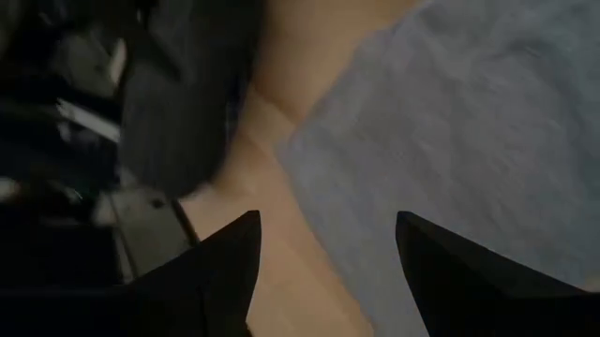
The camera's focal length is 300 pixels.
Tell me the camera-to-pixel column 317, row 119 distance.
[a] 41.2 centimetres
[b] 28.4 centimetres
b
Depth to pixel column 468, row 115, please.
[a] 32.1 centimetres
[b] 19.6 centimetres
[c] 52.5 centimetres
b
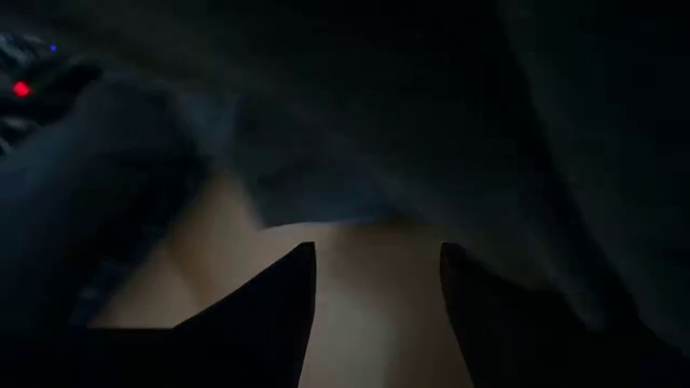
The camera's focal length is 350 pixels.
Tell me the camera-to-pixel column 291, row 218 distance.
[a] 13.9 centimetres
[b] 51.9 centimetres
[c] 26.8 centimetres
a
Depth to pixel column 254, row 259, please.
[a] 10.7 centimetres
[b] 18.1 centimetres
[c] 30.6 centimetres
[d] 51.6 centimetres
b
